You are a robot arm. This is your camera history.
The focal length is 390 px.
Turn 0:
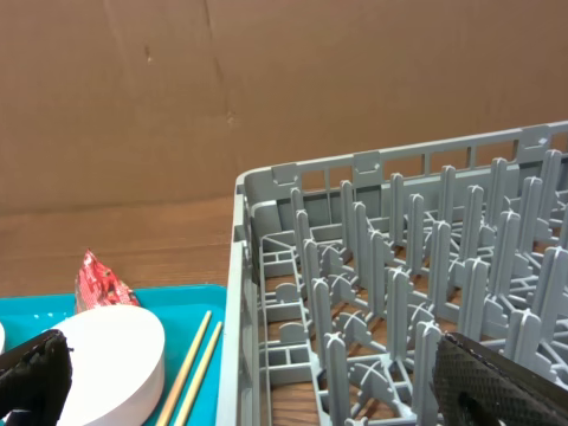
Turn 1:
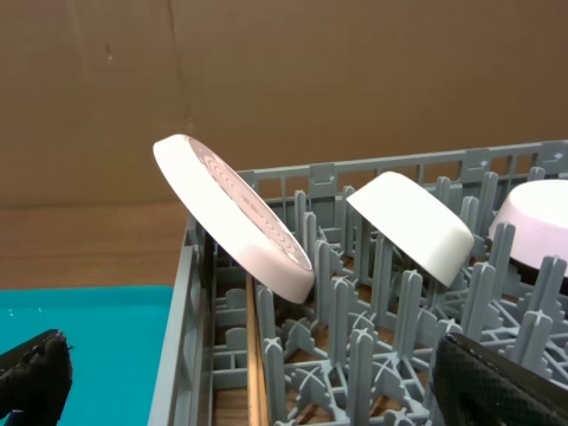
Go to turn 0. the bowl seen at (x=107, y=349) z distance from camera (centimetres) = 32.0
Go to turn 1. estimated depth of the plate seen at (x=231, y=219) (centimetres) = 24.7
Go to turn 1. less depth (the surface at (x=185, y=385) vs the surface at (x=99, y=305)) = surface at (x=185, y=385)
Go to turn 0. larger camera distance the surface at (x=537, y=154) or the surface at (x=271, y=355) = surface at (x=537, y=154)
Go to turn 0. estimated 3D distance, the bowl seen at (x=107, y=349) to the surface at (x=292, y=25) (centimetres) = 45.6
